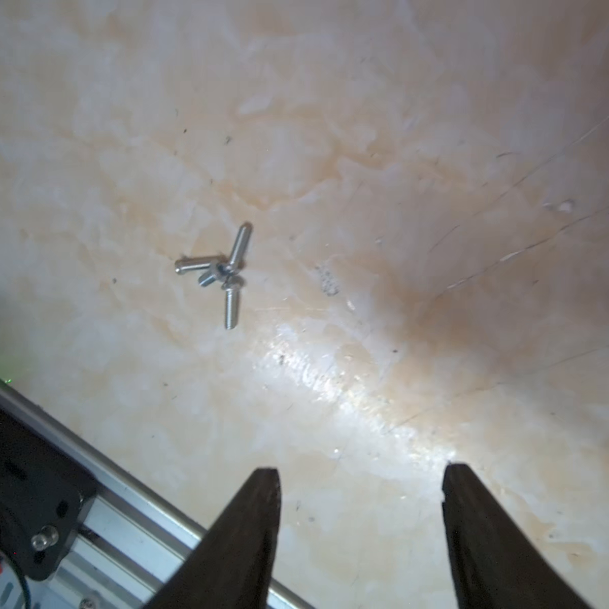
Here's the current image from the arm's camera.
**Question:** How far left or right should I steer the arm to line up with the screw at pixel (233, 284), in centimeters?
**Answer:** Left 7 centimeters.

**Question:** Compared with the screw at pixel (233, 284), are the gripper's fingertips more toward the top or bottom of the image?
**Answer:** Bottom.

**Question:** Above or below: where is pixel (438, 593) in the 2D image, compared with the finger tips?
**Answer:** Below.

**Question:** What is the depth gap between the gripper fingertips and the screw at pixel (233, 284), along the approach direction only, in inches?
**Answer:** 4 inches.

